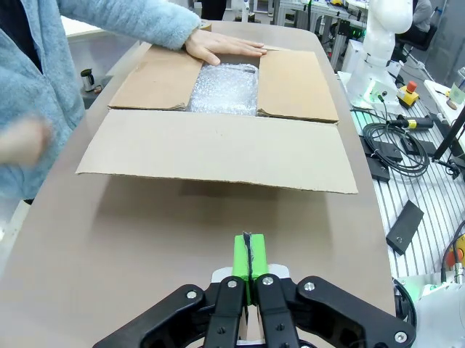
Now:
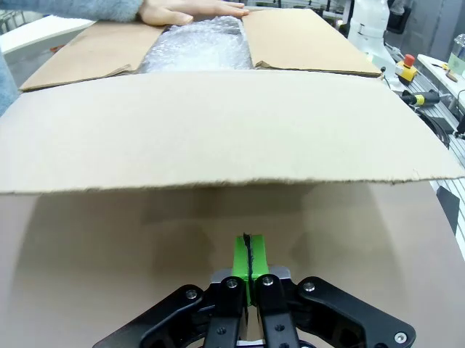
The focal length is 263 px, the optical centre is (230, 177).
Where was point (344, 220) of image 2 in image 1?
[301, 208]
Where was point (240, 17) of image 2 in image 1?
[259, 57]
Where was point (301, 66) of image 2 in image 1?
[286, 113]
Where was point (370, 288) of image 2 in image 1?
[308, 249]
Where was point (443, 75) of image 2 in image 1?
[444, 102]
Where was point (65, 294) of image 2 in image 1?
[131, 231]
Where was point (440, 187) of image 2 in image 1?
[408, 201]
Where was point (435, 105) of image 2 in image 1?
[429, 129]
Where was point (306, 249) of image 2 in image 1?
[273, 220]
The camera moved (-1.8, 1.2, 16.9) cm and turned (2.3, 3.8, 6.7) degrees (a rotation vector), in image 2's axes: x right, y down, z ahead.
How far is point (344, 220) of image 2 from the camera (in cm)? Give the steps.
Match in image 1: (301, 208)
Lens distortion: too large to triangulate
Estimated depth ~ 22.8 cm
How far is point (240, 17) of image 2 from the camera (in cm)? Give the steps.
Match in image 1: (259, 57)
Lens distortion: too large to triangulate
Estimated depth ~ 35.0 cm
